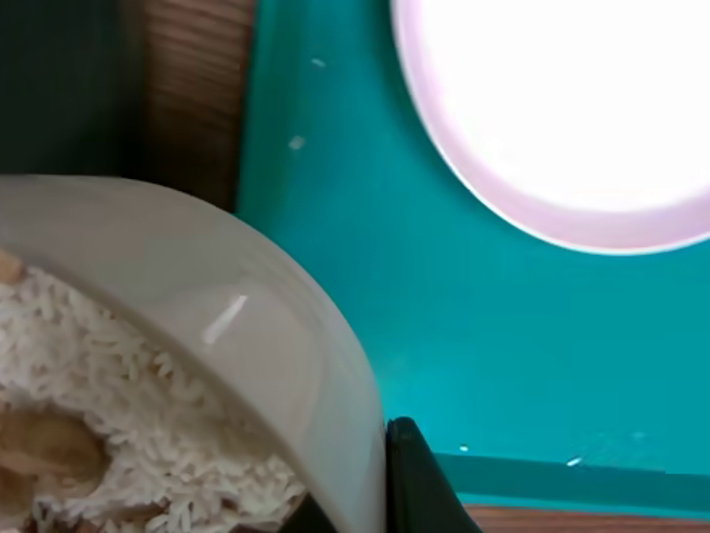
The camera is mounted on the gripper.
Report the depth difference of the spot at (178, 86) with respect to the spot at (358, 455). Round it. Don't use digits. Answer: Ten centimetres.
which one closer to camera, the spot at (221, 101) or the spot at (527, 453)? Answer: The spot at (221, 101).
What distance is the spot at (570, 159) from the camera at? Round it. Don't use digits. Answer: Eighteen centimetres.
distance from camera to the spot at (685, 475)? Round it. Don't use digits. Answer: Twenty-four centimetres.
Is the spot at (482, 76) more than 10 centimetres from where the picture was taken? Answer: Yes.
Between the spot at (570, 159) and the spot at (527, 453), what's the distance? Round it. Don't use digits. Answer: Fourteen centimetres.
